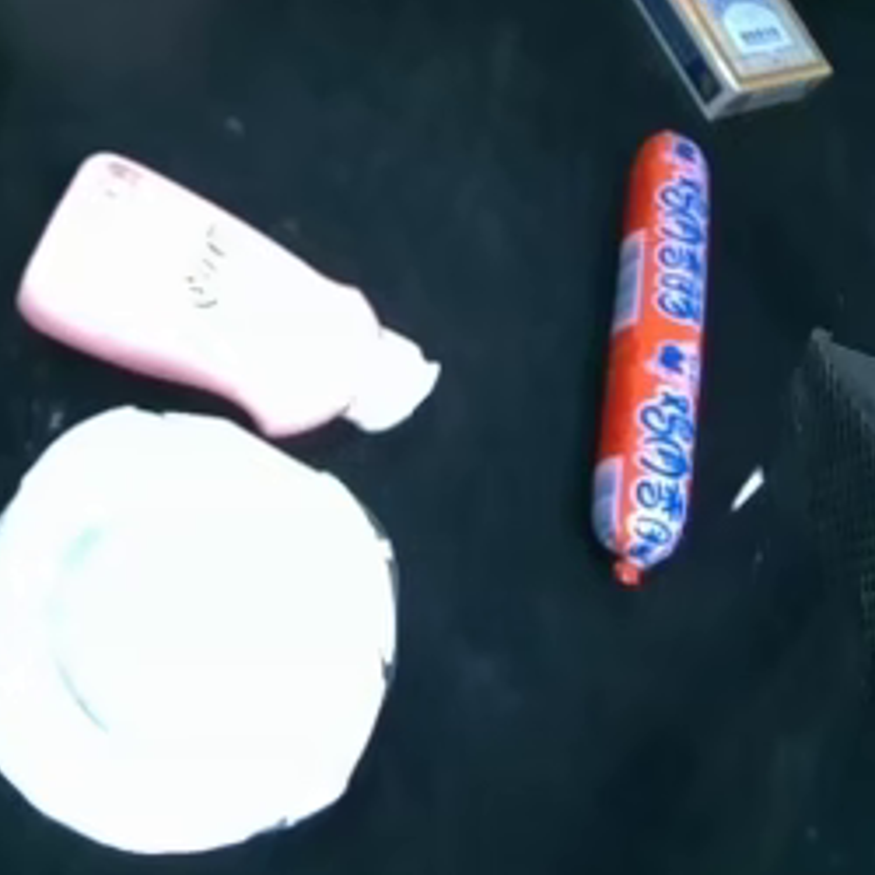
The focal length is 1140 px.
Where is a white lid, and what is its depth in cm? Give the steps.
Pixel: (180, 631)
Edge pixels: (81, 830), (272, 448)
Apparent size = √((272 - 81)² + (830 - 448)²) = 427 px
Real size ≈ 9.9 cm
Distance from the camera = focal length × real size / apparent size = 1140 × 9.9 / 427 = 26.4 cm
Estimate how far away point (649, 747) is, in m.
0.324
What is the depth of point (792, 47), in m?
0.456
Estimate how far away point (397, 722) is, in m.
0.299
